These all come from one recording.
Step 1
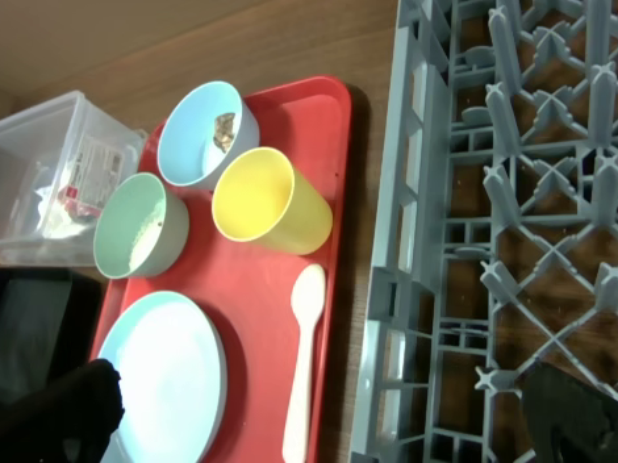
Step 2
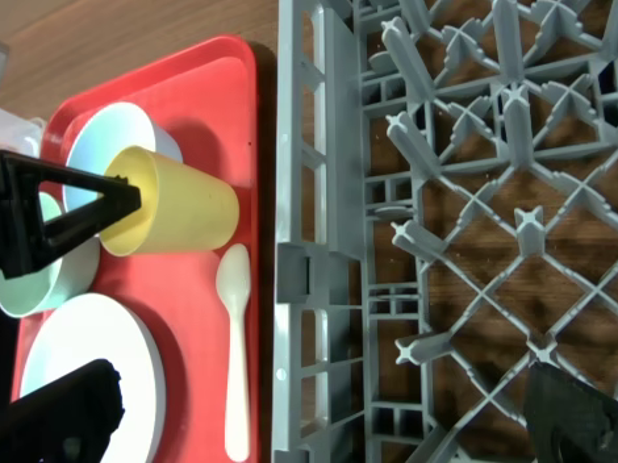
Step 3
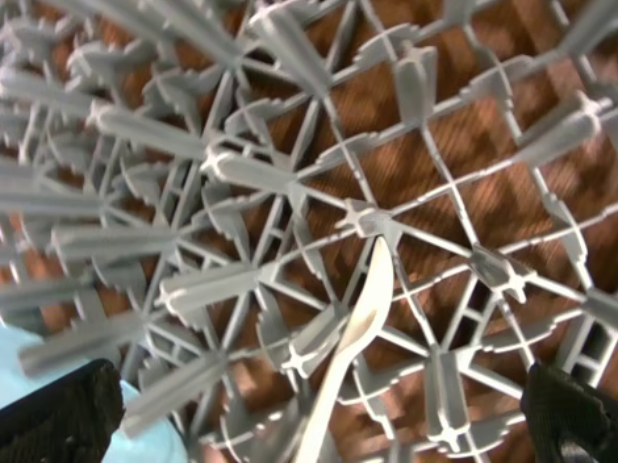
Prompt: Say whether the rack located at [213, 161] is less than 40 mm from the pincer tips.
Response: no

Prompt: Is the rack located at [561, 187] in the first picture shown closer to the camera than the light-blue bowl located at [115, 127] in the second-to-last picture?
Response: yes

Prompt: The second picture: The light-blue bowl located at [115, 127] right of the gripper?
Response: no

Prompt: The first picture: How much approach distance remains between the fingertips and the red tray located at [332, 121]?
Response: about 346 mm

